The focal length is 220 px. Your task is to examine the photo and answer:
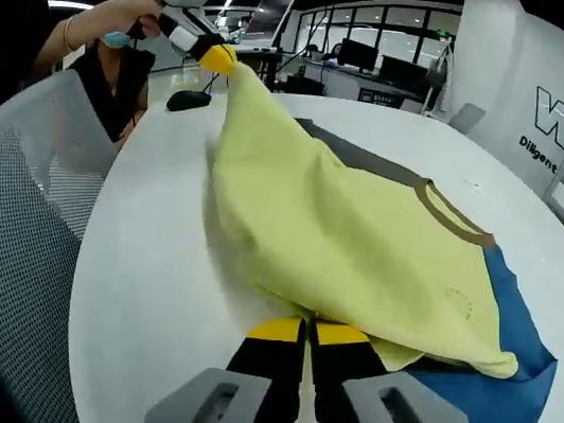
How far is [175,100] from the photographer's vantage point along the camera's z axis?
39.0 cm

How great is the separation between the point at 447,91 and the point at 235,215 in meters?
2.59

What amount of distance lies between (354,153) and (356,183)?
87 mm

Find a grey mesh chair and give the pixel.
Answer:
(24,215)

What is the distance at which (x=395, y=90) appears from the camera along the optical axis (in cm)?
183.5

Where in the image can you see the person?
[109,67]

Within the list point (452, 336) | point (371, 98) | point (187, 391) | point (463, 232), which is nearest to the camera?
point (187, 391)

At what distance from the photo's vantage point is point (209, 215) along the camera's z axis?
18.2 centimetres

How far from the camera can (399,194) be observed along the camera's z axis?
9.24 inches

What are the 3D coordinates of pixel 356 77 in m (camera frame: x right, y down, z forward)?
(0.674, -1.268, 1.753)

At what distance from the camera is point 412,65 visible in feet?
7.54

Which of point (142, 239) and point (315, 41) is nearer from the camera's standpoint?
point (142, 239)

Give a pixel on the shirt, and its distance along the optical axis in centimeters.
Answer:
[342, 236], 15.2 centimeters

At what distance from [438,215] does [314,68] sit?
105.39 inches

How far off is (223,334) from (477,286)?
214 mm

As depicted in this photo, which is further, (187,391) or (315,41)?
(315,41)

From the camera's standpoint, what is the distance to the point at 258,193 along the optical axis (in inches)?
6.92

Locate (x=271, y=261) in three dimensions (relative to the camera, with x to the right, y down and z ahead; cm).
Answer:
(-0.6, 3.0, 13.1)

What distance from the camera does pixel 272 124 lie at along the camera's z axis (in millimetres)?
211

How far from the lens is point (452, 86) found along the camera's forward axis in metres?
1.57
